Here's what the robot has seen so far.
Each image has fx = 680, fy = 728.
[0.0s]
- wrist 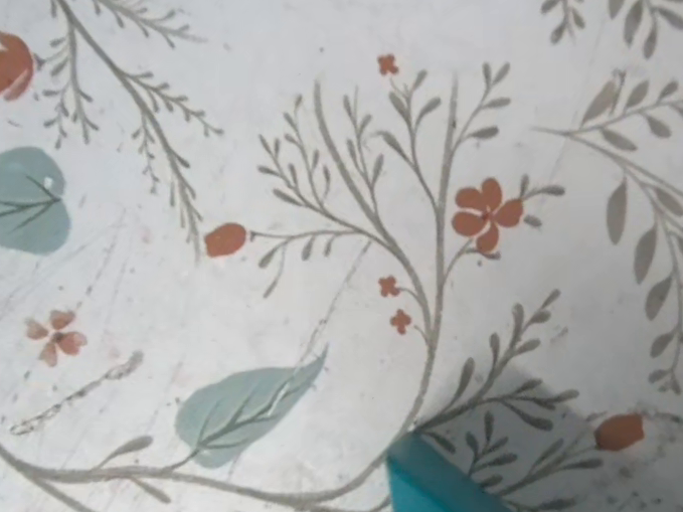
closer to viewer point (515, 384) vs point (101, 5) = Point (515, 384).
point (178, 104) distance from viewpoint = 5.9 in.
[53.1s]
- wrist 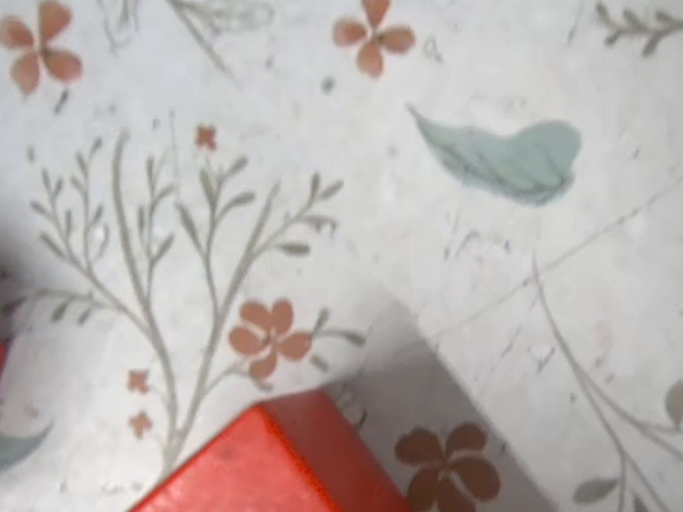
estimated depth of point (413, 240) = 4.5 in.
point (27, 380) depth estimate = 4.9 in.
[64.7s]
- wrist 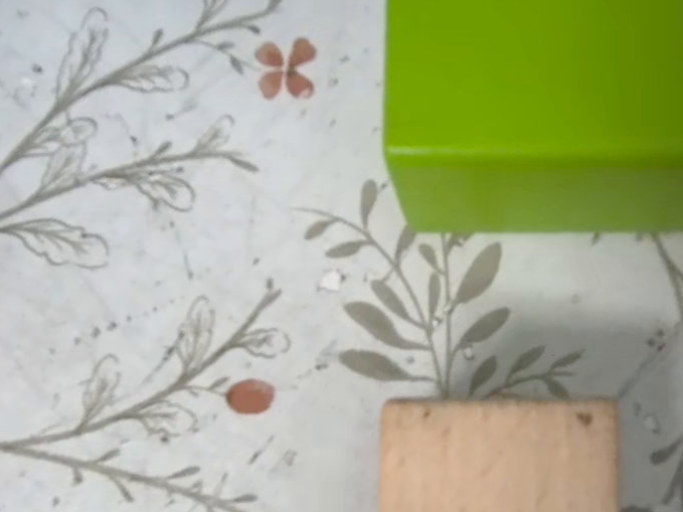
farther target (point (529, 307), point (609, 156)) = Point (529, 307).
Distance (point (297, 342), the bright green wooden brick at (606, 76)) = 2.5 in.
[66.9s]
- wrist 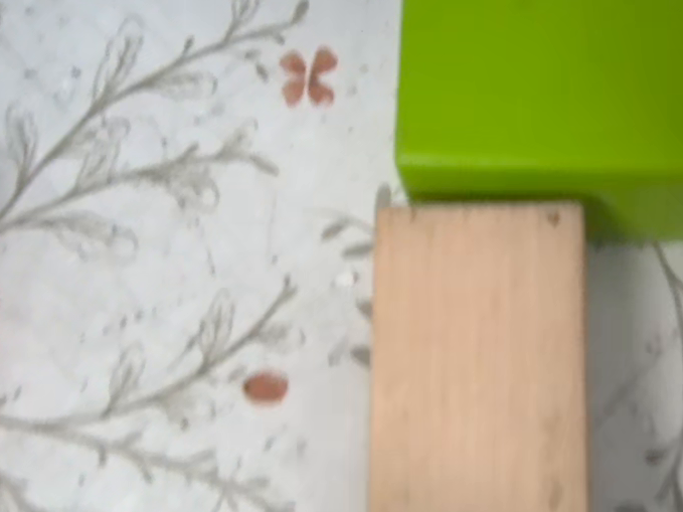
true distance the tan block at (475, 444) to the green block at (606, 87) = 2.0 in.
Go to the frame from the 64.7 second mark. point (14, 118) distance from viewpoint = 5.6 in.
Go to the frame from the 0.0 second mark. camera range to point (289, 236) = 5.6 in.
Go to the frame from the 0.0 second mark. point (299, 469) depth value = 5.3 in.
